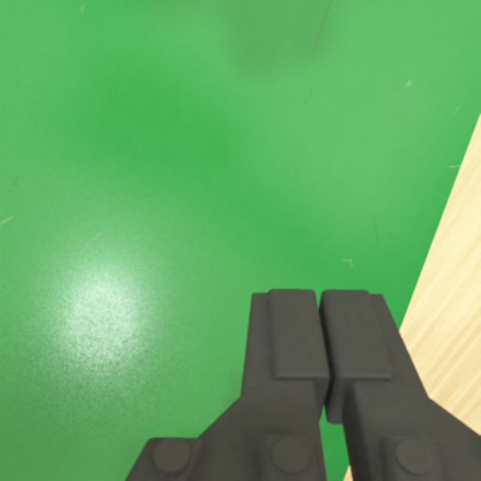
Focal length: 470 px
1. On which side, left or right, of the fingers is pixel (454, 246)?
The answer is right.
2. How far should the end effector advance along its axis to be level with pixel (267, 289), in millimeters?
I'd say 47 millimeters.
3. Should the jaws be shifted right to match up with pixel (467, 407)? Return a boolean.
true
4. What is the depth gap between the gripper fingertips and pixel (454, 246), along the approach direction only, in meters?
Around 0.064 meters forward.
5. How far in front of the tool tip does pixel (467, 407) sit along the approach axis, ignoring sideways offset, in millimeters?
Approx. 56 millimeters.
